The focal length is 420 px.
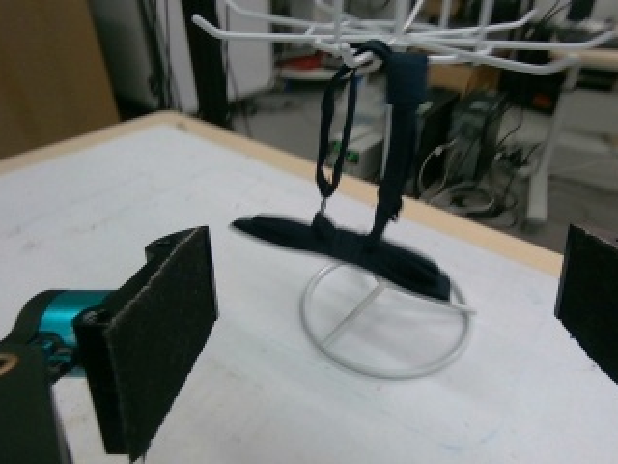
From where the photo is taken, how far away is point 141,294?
0.070 meters

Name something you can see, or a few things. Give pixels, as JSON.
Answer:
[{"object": "black fabric strap", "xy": [387, 182]}]

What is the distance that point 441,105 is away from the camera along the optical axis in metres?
1.589

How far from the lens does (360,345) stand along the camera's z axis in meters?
0.311

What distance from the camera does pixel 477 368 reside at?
0.290 m

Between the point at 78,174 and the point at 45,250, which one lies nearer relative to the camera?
the point at 45,250

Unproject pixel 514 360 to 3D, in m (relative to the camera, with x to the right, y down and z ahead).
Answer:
(0.150, 0.093, 0.293)

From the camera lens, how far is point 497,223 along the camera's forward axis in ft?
5.136

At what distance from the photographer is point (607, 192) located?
172.7 centimetres

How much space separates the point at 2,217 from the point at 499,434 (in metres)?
0.509

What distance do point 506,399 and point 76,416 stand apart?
0.278 m

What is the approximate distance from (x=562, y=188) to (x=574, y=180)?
111 millimetres

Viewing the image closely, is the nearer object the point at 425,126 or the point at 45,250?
the point at 45,250

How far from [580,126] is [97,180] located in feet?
5.553

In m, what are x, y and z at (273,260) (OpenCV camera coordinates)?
(-0.032, 0.026, 0.396)

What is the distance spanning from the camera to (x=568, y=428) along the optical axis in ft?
0.821

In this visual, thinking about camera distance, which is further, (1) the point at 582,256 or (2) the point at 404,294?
(2) the point at 404,294

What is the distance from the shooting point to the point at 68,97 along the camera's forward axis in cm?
188.9
